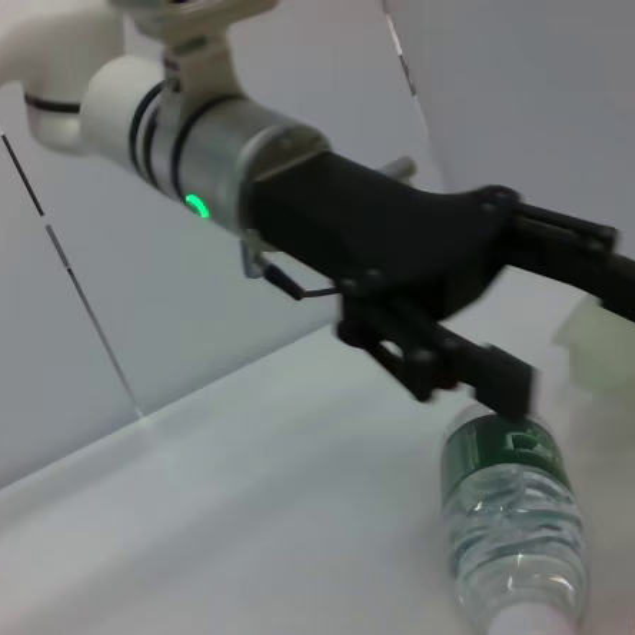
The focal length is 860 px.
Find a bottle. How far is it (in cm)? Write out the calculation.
Pixel: (511, 515)
Opposite edges: (450, 557), (583, 537)
Size in pixels = √((583 - 450)² + (557 - 537)²) = 134 px
Real size ≈ 5.5 cm
Distance from the camera = focal length × real size / size in pixels = 860 × 5.5 / 134 = 35.3 cm
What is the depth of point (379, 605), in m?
0.436
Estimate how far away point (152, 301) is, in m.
0.887
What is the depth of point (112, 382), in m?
0.889
